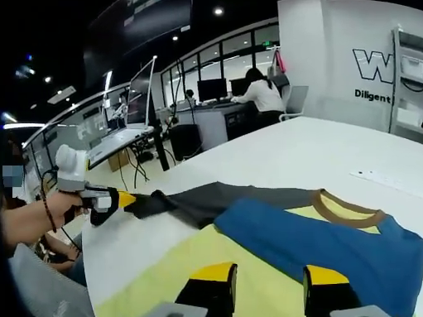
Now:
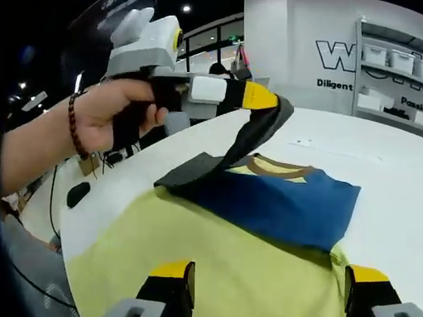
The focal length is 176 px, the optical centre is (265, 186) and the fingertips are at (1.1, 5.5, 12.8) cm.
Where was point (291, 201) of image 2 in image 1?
[370, 262]
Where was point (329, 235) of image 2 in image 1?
[407, 303]
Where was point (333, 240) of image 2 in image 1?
[410, 309]
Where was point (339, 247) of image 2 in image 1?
out of view
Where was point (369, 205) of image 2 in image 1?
out of view
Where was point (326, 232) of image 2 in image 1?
[405, 301]
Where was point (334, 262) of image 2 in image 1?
out of view
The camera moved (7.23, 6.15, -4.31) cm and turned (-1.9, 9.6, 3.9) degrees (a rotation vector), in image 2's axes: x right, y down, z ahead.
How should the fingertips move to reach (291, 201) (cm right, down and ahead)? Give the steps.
Match in image 1: (370, 262)
Lens distortion: too large to triangulate
Estimated depth ≈ 25.3 cm
Right of the camera = (x - centre x) * depth / focal length = (291 - 265) * 25.3 / 176 = 3.7 cm
Down from the camera = (y - centre y) * depth / focal length = (201 - 186) * 25.3 / 176 = 2.2 cm
From the fingertips = (right, down, depth) - fingertips = (3.7, 2.2, 25.3) - (1.1, 5.5, 12.8) = (2.6, -3.3, 12.5) cm
Between the fingers? no
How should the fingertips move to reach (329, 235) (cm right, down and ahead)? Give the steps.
Match in image 1: (407, 303)
Lens distortion: too large to triangulate
Estimated depth ≈ 18.6 cm
Right of the camera ≈ 7.3 cm
Down from the camera ≈ 5.6 cm
From the fingertips = (right, down, depth) - fingertips = (7.3, 5.6, 18.6) - (1.1, 5.5, 12.8) = (6.2, 0.1, 5.8) cm
Between the fingers? no
